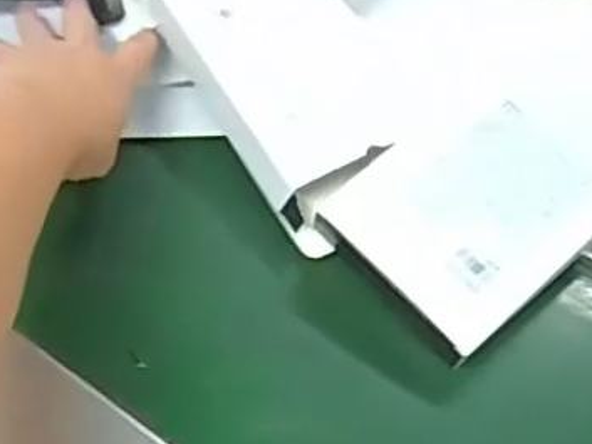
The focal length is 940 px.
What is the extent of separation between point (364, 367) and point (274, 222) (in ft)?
0.342

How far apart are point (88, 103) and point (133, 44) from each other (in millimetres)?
123

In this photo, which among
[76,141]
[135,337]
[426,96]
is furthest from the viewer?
[426,96]

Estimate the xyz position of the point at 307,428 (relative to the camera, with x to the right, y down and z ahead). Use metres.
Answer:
(0.006, 0.118, 0.536)

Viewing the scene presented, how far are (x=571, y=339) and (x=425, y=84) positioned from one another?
7.11 inches

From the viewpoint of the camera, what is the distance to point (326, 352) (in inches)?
21.97

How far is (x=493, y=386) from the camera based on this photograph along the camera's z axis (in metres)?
0.557

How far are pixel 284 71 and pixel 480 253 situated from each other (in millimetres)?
175

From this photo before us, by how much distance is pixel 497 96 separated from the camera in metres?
0.602

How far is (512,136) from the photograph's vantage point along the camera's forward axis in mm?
588

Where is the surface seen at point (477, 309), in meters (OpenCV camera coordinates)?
(0.100, 0.049, 0.532)

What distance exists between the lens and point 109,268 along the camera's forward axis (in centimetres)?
56.7

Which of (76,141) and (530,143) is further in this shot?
(530,143)

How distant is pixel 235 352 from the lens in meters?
0.546

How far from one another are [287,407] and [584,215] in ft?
0.684

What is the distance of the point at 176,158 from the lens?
0.607 metres

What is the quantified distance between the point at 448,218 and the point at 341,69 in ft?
0.422

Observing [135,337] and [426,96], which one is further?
[426,96]

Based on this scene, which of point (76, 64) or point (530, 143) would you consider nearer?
point (76, 64)

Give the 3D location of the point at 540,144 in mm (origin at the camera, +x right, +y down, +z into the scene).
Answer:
(147, -46, 586)

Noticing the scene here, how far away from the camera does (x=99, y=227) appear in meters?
0.583

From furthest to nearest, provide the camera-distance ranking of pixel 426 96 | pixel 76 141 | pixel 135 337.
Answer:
pixel 426 96 → pixel 135 337 → pixel 76 141

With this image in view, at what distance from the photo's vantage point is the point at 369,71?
61.7 centimetres
